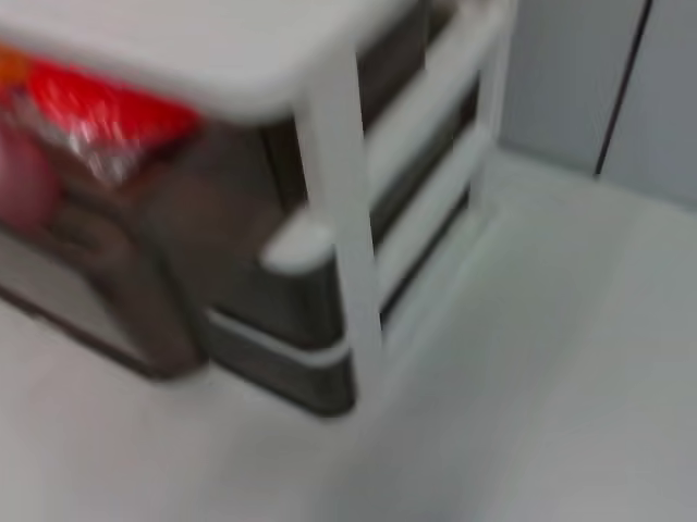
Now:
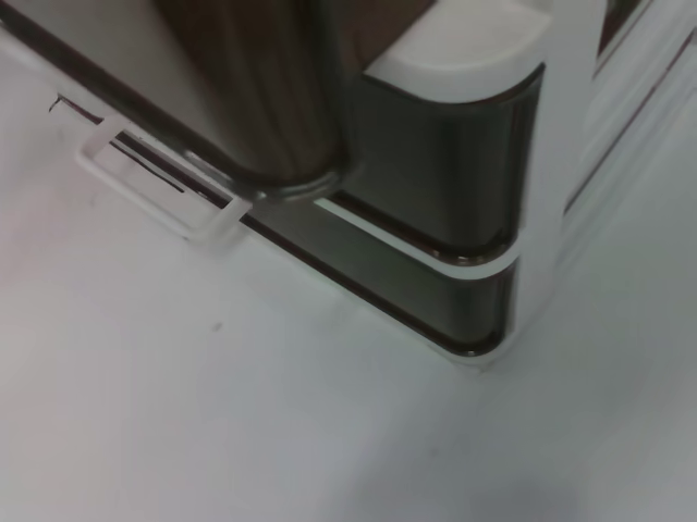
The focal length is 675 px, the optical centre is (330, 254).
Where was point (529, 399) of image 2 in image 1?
[376, 450]
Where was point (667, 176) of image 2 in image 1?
[458, 294]
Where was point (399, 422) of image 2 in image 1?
[287, 475]
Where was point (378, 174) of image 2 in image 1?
[262, 302]
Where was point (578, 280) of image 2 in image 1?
[405, 366]
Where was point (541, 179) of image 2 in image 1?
[353, 302]
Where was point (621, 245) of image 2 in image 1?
[431, 341]
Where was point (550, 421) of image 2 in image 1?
[390, 464]
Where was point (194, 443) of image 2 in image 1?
out of view
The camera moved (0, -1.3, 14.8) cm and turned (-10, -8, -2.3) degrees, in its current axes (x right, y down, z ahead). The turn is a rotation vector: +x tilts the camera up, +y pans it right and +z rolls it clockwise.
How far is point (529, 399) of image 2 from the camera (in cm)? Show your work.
Same point in image 1: (376, 450)
Lens distortion: small
Corrected for the turn = (376, 450) rotated by (10, 8, 2.3) degrees = (464, 333)
Shift in y = 333 − 399 = -66 px
Pixels from centre = 333 − 254 = 79 px
Depth = (focal length × move down − pixels from centre × move ahead) ÷ shift = (675 × (-1.3) − 79 × 14.8) ÷ (-66) = (-877.5 − 1169.2) ÷ (-66) = -2046.7 ÷ (-66) = 31.0 cm
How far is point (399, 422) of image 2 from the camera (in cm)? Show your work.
Same point in image 1: (287, 475)
Lens distortion: small
Corrected for the turn = (287, 475) rotated by (10, 8, 2.3) degrees = (375, 350)
Shift in y = 350 − 422 = -72 px
Pixels from centre = 350 − 254 = 96 px
Depth = (focal length × move down − pixels from centre × move ahead) ÷ shift = (675 × (-1.3) − 96 × 14.8) ÷ (-72) = (-877.5 − 1420.8) ÷ (-72) = -2298.3 ÷ (-72) = 31.9 cm
